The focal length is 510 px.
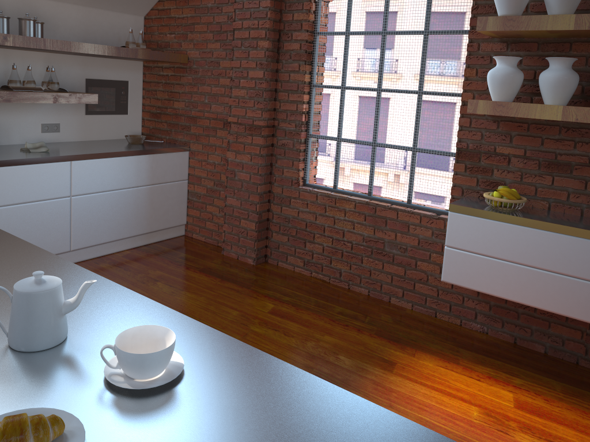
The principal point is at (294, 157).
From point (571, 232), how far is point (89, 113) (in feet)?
13.1

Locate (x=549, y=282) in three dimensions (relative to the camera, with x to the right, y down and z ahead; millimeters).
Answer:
(1348, 664, 2680)

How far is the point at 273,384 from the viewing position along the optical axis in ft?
3.29

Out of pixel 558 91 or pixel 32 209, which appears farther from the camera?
pixel 32 209

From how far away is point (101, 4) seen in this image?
15.0 ft

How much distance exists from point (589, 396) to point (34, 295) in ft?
9.06

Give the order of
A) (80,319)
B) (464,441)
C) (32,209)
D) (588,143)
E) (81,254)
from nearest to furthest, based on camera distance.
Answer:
(80,319) < (464,441) < (588,143) < (32,209) < (81,254)

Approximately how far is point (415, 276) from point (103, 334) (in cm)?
270

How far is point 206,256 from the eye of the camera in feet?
14.2

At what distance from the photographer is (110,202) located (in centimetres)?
415

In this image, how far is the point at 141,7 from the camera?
15.9 ft

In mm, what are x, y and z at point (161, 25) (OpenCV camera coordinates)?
(-1292, -1272, 4890)

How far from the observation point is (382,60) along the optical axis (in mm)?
3613

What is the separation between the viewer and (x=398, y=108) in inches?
280

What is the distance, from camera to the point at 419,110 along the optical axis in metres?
3.48

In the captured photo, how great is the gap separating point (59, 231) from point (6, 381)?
3.13 metres

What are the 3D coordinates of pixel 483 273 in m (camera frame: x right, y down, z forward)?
(1.07, 0.66, 2.88)

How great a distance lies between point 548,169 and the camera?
9.70 feet

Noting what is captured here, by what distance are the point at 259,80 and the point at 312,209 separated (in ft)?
3.63

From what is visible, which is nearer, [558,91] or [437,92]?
[558,91]

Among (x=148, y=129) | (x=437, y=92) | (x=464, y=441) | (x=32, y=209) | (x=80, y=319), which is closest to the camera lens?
(x=80, y=319)

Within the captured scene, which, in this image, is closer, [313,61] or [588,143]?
[588,143]

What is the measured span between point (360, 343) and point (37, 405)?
237 cm
